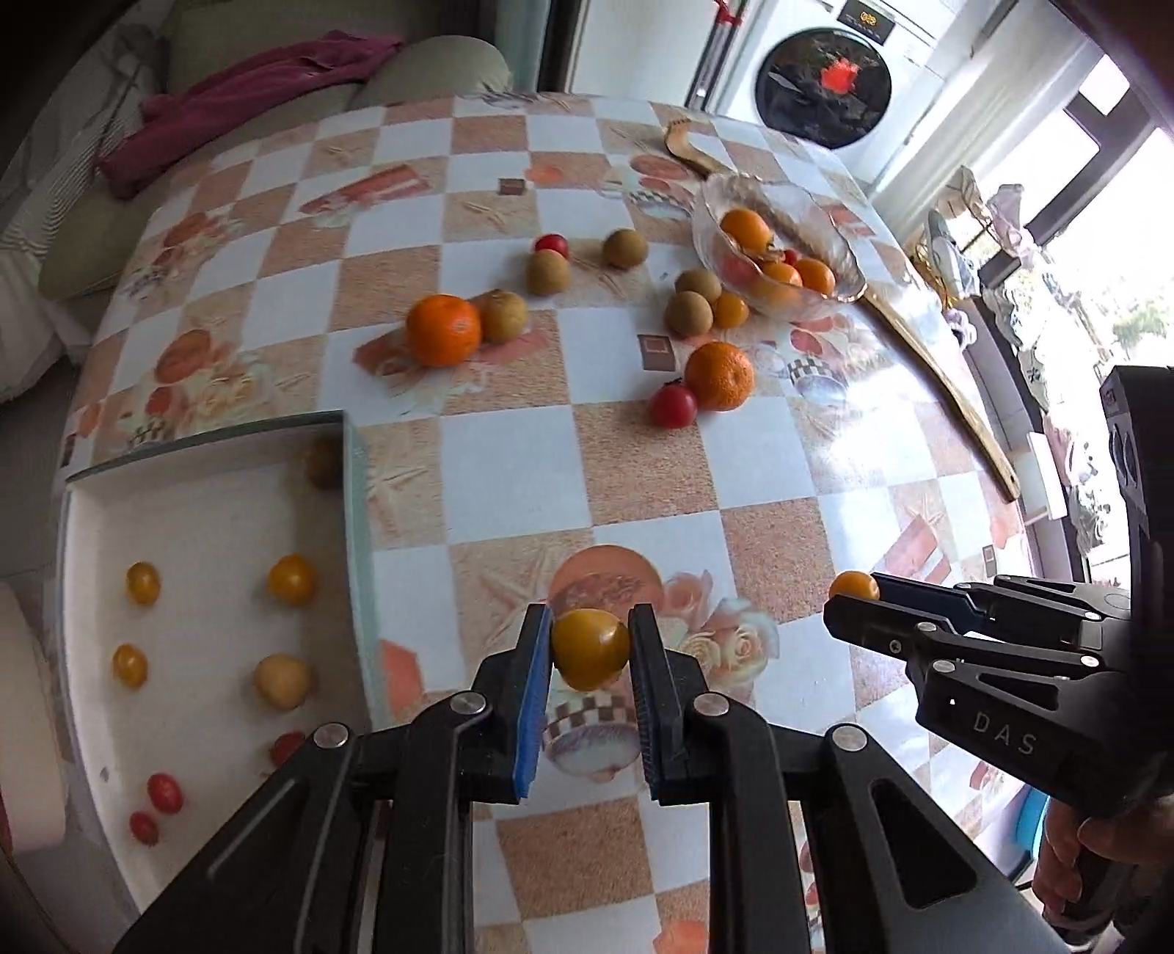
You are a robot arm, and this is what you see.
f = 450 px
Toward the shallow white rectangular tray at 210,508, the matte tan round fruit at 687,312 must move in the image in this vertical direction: down.
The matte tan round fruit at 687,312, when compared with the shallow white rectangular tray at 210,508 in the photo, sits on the right.
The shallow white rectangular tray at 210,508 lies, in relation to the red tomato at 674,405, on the left side of it in the image.
